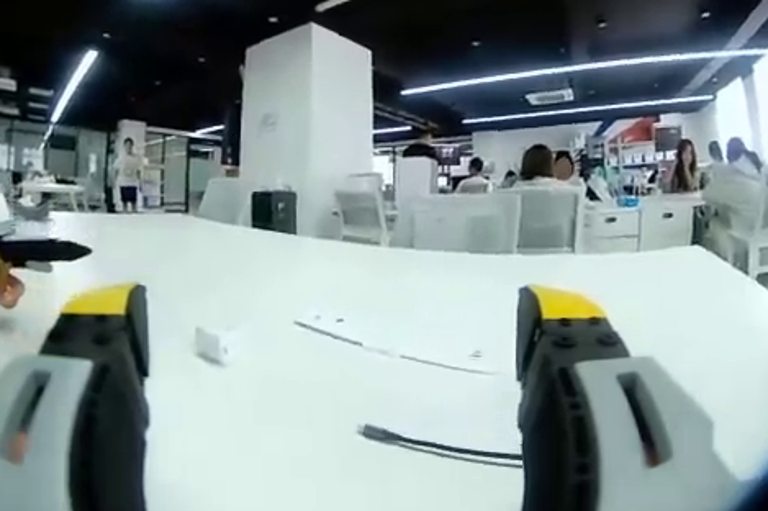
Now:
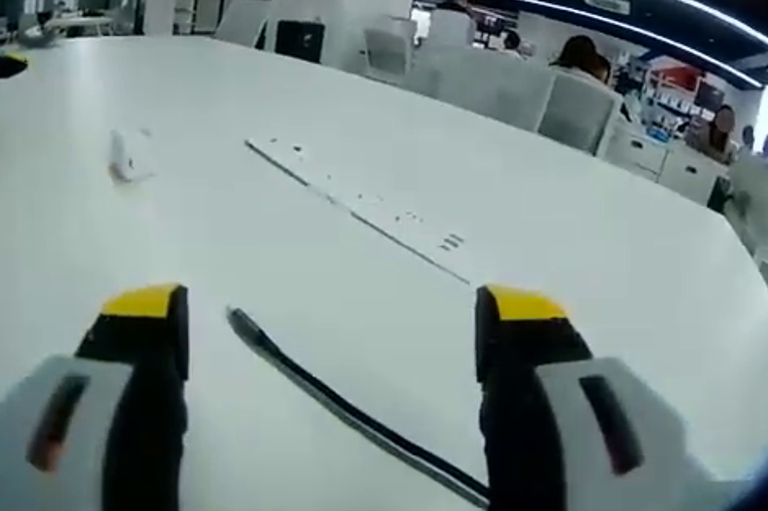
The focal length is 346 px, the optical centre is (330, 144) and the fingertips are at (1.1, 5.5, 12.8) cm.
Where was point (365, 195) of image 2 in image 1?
[404, 342]
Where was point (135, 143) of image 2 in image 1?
[224, 337]
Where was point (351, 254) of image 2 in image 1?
[414, 380]
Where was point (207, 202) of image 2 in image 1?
[296, 370]
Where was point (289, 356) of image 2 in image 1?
[408, 438]
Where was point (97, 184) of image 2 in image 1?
[196, 368]
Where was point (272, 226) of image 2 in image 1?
[353, 376]
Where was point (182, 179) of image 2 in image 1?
[265, 357]
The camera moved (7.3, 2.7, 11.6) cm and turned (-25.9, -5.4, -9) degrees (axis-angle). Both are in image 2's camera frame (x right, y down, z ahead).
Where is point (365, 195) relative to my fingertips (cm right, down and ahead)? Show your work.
Same point in image 1: (404, 342)
Lens distortion: too large to triangulate
Estimated depth ≈ 31.7 cm
Right of the camera ≈ 3.3 cm
Down from the camera ≈ 4.8 cm
From the fingertips = (right, down, depth) − fingertips = (3.3, 4.8, 31.7) − (1.1, 5.5, 12.8) = (2.2, -0.7, 18.9) cm
If I closed now, would that point be between the fingertips? no
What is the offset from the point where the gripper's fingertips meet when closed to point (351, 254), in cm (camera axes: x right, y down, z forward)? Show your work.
Same point in image 1: (414, 380)
Lens distortion: too large to triangulate
Estimated depth ≈ 23.2 cm
Right of the camera ≈ 1.5 cm
Down from the camera ≈ 7.7 cm
From the fingertips = (right, down, depth) − fingertips = (1.5, 7.7, 23.2) − (1.1, 5.5, 12.8) = (0.4, 2.2, 10.4) cm
If I closed now, would that point be between the fingertips? no
